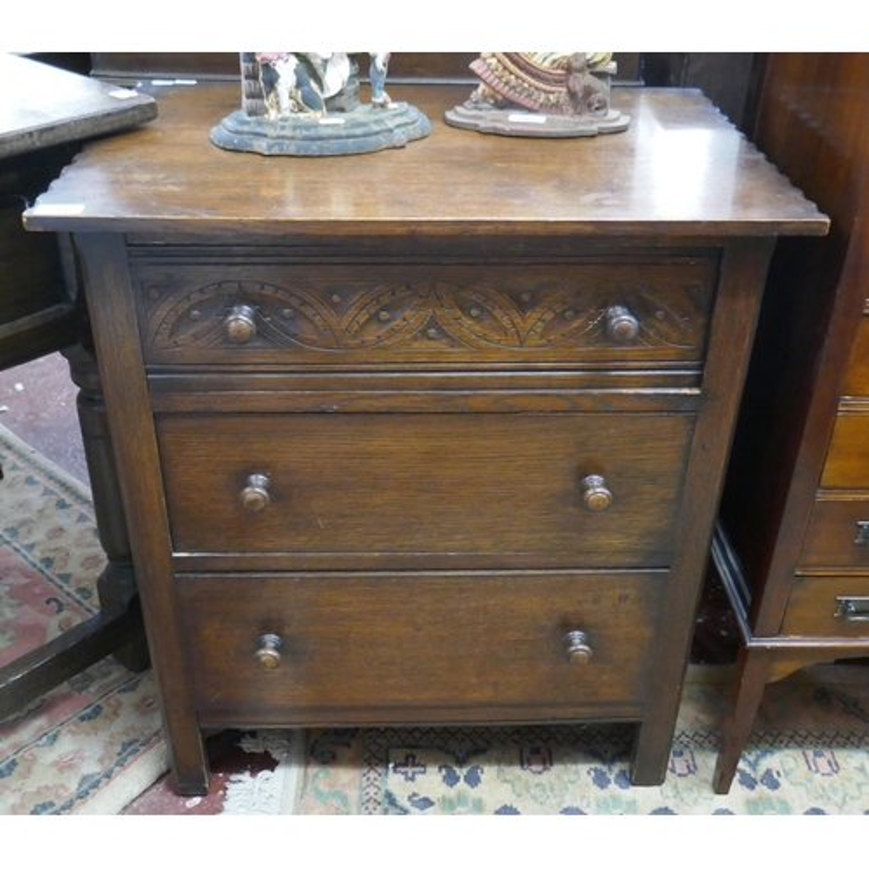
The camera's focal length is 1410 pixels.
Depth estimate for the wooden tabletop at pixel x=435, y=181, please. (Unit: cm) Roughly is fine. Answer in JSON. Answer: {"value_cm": 136}
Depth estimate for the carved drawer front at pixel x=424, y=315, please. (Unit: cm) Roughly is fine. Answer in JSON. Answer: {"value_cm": 135}
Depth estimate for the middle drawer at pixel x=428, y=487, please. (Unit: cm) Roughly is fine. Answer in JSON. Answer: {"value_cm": 146}
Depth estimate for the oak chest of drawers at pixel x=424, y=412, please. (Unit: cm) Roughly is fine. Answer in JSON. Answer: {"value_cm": 141}
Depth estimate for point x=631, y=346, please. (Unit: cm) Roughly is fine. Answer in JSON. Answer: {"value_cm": 138}
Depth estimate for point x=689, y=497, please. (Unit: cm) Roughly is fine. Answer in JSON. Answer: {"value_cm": 147}
